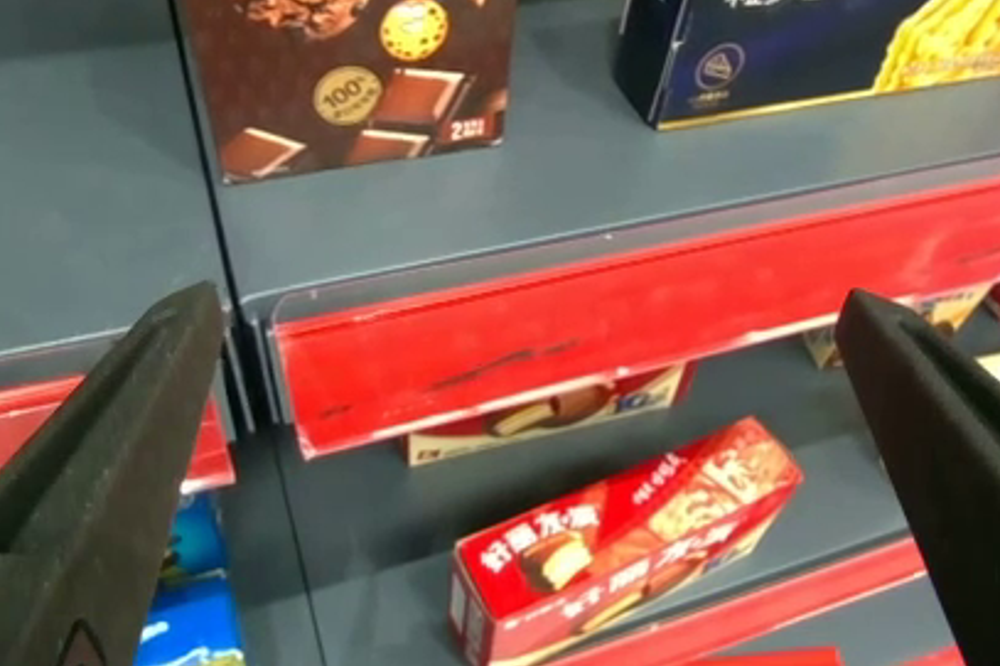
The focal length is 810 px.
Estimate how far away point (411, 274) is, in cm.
20.6
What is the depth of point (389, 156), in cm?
22.7
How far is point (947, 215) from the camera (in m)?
0.248
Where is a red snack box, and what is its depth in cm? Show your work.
Location: (561, 568)
Edges: (453, 620), (800, 473)
Size in the image = sqrt((800 - 453)^2 + (620 - 473)^2) = 377 px
True size: about 23.8 cm
Depth = focal length * true size / size in the image = 810 * 23.8 / 377 = 51.1 cm
